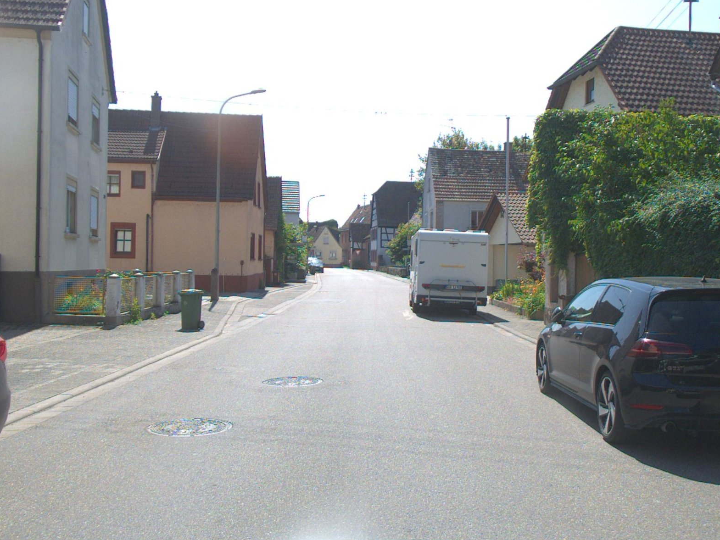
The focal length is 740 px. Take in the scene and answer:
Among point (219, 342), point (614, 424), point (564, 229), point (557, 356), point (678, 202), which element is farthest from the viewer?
point (564, 229)

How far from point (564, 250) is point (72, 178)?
1283cm

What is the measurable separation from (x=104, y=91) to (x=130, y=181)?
42.8ft

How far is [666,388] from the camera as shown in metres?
6.08

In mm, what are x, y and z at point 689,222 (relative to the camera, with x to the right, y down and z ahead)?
(4556, -629, 10246)

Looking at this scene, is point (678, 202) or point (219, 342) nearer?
point (678, 202)

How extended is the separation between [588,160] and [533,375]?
515 cm

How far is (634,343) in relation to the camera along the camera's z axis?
6540 millimetres

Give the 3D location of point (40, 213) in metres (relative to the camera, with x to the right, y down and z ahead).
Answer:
(-7.40, -1.26, 17.10)

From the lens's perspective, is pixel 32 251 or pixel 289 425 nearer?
pixel 289 425

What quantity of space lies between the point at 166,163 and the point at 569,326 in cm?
3250

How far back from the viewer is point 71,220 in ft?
65.9

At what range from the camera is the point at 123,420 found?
7.50 m

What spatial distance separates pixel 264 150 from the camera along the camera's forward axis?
4152 centimetres

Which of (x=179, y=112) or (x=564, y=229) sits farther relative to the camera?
(x=179, y=112)

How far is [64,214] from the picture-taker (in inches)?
735

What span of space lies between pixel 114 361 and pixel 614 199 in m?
8.74

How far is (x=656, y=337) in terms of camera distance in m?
6.23

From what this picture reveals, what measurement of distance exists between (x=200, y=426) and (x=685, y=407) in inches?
172

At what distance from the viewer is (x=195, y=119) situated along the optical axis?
3962cm

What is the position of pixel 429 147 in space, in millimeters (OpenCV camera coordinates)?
(5336, -8973, 56730)

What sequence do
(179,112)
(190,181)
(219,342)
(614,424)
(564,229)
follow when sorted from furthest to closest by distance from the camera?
(179,112)
(190,181)
(564,229)
(219,342)
(614,424)

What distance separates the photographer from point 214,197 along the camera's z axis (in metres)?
36.6
